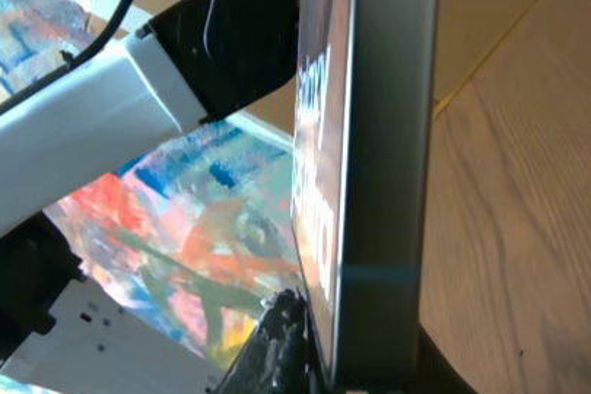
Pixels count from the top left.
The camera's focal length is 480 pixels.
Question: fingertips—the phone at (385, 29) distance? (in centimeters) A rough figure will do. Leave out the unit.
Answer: 7

